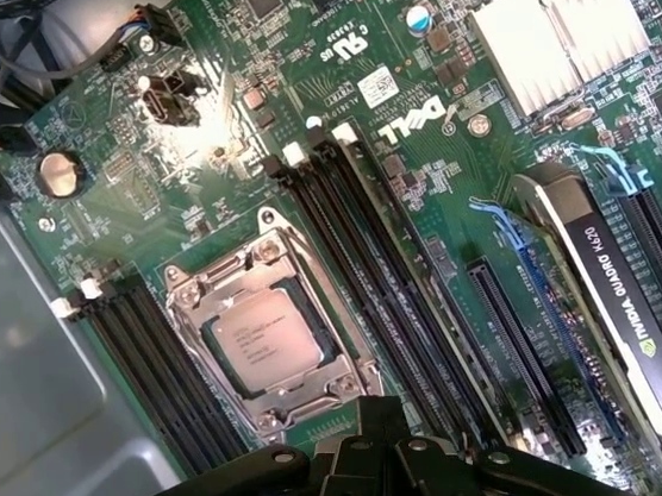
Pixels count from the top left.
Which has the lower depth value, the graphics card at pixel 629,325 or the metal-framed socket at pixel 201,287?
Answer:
the graphics card
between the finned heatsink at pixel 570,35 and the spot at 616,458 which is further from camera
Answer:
the spot at 616,458
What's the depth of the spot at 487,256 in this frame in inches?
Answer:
about 7.4 in
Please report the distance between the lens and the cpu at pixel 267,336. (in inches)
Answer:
about 8.1 in
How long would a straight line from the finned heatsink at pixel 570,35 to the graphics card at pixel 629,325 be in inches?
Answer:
about 4.0 in
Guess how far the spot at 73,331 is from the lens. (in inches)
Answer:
about 9.3 in
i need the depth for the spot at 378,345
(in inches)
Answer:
about 7.9 in
